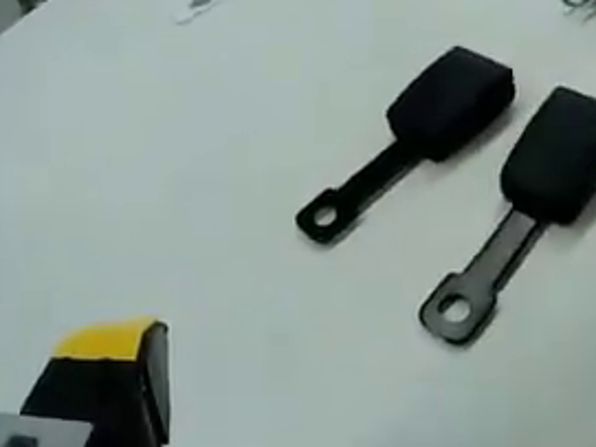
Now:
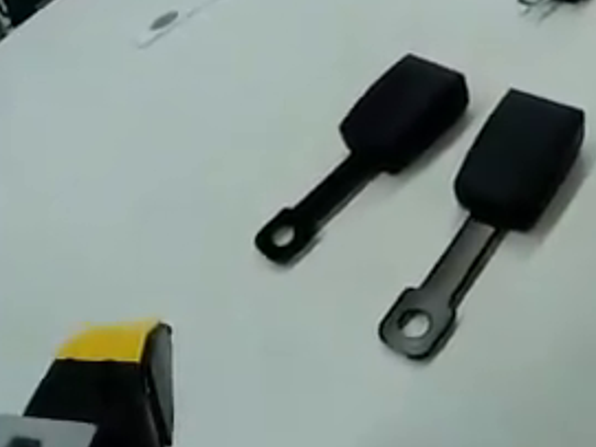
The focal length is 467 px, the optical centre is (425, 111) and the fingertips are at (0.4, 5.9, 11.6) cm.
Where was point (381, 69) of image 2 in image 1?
[429, 59]
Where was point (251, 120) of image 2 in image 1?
[292, 102]
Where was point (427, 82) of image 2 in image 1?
[475, 74]
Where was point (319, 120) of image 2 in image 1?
[356, 109]
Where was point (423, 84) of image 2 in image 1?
[471, 76]
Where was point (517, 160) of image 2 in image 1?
[561, 155]
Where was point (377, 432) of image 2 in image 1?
[410, 415]
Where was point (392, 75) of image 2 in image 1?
[440, 66]
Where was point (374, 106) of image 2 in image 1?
[421, 95]
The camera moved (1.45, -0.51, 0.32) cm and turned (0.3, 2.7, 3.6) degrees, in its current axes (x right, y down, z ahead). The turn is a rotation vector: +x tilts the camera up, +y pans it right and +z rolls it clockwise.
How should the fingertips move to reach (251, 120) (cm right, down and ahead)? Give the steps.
In image 1: (292, 102)
Lens distortion: too large to triangulate
Depth ≈ 32.6 cm
Right of the camera ≈ -12.7 cm
Down from the camera ≈ 0.6 cm
Offset = (right, down, depth) − fingertips = (-12.7, 0.6, 32.6) − (0.4, 5.9, 11.6) = (-13.1, -5.3, 21.0) cm
Is that point where the fingertips would close? no
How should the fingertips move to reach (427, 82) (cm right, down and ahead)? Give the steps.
In image 1: (475, 74)
Lens distortion: small
Without the rotation = (475, 74) rotated by (-0.3, -2.7, -3.6) degrees = (451, 74)
Disparity in x = 451 − 427 = 24 px
Pixels from centre = 451 − 425 = 26 px
Depth = (focal length × move right − pixels from centre × move ahead) / disparity = (467 × 1.45 − 26 × 0.32) / 24 = (677.15 − 8.32) / 24 = 668.83 / 24 = 27.9 cm
Right of the camera = (x − centre x) × depth / focal length = (427 − 425) × 27.9 / 467 = 0.1 cm
Down from the camera = (y − centre y) × depth / focal length = (82 − 111) × 27.9 / 467 = -1.7 cm
Offset = (right, down, depth) − fingertips = (0.1, -1.7, 27.9) − (0.4, 5.9, 11.6) = (-0.3, -7.6, 16.3) cm
Is that point where the fingertips would close? no
